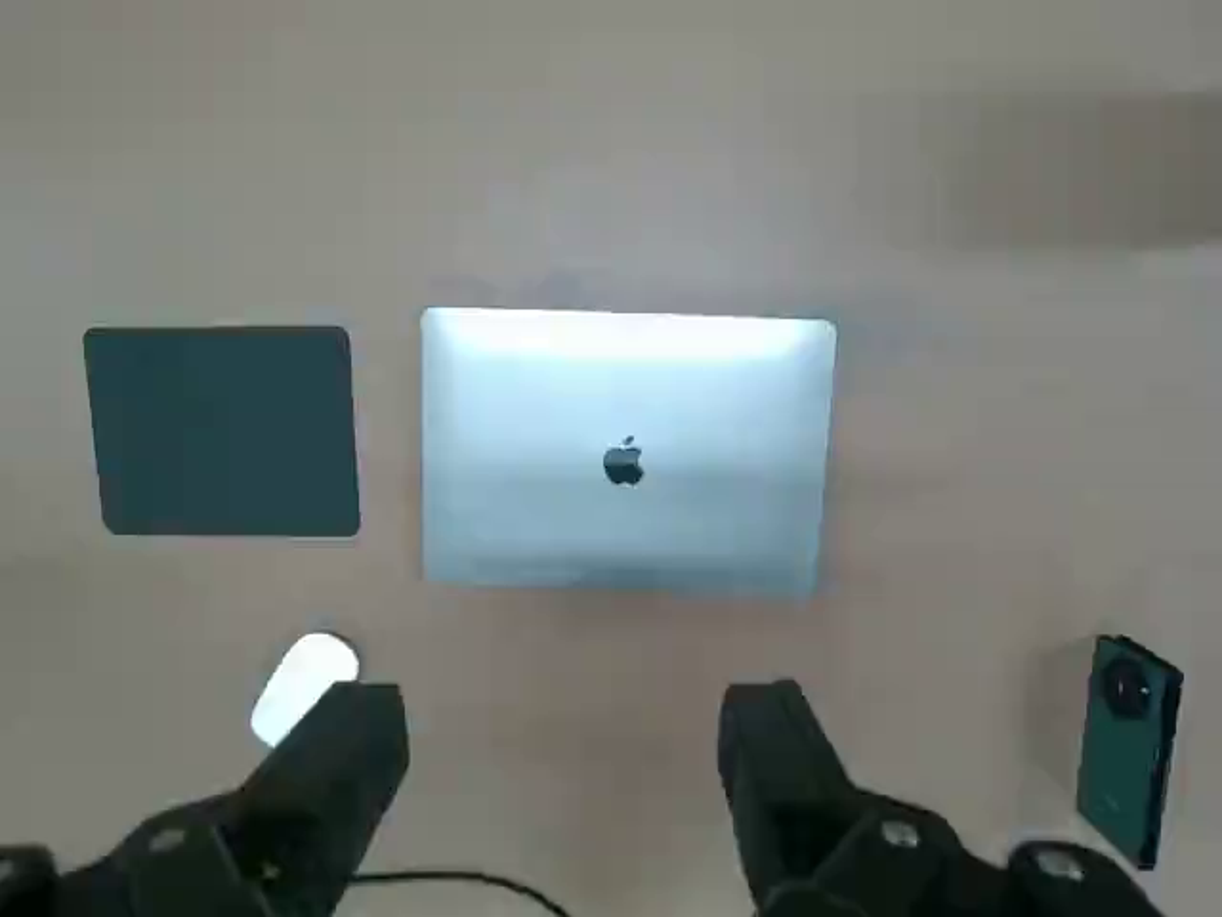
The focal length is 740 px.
Operator: Would a left-to-right scan of this photo reach the slim grey-green model phone before the silver laptop?
Robot: No
Operator: If the slim grey-green model phone's image x-coordinate (increasing rightward) were mistakenly reported using the silver laptop's, would the value be too small or too large?
Robot: Too small
Operator: Which of the slim grey-green model phone or the silver laptop would be the wrong answer to 'which is smaller in real life?'
Robot: The silver laptop
